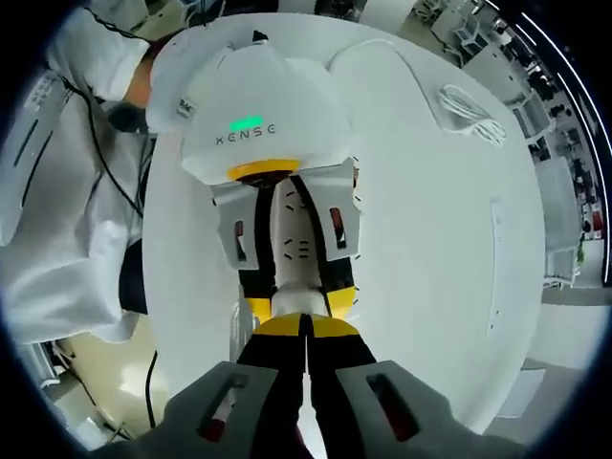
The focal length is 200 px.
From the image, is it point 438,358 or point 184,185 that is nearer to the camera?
point 184,185

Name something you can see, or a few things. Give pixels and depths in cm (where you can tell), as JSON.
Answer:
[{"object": "desk", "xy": [429, 249], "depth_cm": 23.8}, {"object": "charger", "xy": [298, 301], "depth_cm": 13.7}, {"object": "coiled white cable", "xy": [469, 114]}, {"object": "power strip", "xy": [291, 239], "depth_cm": 18.2}]

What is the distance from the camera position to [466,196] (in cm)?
26.3

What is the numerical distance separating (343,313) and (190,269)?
161mm

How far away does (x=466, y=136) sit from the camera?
0.933 ft

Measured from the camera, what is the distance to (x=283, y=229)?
0.604 ft

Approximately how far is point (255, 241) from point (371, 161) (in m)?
0.18

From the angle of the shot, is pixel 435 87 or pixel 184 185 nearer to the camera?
pixel 184 185

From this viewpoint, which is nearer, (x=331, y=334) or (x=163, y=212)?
(x=331, y=334)

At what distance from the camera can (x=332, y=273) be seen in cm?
13.7

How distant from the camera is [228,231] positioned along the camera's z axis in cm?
13.4

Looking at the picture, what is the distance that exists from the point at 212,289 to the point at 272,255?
94 millimetres

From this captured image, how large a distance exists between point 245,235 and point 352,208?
7.4cm

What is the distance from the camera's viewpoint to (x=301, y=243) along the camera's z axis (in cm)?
18.1

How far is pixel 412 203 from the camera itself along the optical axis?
24.0cm

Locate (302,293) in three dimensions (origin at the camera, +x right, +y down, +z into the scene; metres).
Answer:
(-0.003, 0.047, 0.140)

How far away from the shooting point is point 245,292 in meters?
0.14

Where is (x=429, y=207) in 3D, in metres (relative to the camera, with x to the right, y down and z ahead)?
(0.172, -0.029, 0.245)
